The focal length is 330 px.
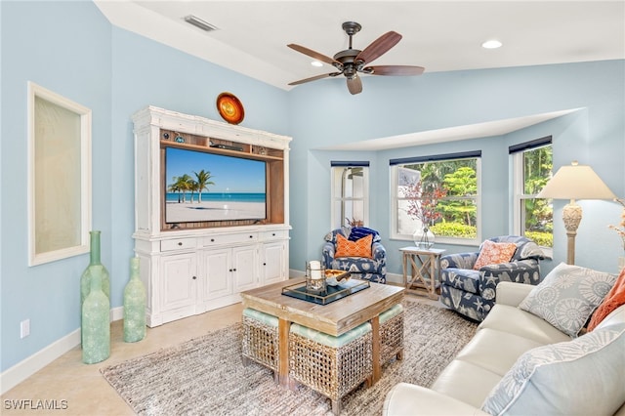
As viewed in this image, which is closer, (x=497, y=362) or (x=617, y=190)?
(x=497, y=362)

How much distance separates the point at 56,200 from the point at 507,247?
4.44m

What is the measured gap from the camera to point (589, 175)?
2.89 meters

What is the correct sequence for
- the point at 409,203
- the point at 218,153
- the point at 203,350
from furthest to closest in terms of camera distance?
the point at 409,203, the point at 218,153, the point at 203,350

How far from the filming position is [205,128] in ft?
12.6

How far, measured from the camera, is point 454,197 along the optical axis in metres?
4.91

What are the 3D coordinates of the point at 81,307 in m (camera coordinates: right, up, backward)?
(-1.94, -0.83, -2.80)

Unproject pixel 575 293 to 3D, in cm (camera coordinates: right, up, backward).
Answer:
(167, -54, -212)

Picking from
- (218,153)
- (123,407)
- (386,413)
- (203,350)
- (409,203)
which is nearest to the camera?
(386,413)

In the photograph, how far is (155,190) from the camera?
135 inches

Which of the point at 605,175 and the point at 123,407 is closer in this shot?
the point at 123,407

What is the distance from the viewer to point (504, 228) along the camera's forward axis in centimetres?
443

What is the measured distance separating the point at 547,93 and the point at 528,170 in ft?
3.55

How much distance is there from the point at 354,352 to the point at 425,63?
9.71 feet

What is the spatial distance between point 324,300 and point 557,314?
58.3 inches

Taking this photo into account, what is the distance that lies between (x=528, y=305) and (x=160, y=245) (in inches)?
129

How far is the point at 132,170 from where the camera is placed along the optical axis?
371cm

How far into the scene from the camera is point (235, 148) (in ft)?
13.9

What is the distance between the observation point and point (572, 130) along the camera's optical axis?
130 inches

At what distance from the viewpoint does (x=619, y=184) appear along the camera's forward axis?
2979 millimetres

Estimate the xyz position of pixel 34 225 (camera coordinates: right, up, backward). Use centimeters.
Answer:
(-210, -13, -252)

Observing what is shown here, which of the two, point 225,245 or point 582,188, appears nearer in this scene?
point 582,188

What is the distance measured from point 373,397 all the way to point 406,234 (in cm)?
348
